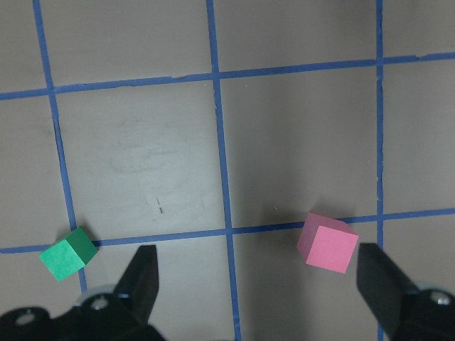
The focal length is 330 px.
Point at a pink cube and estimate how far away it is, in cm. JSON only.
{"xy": [325, 245], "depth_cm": 46.6}
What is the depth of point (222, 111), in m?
0.491
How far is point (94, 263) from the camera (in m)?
0.525
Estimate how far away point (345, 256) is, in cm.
46.8
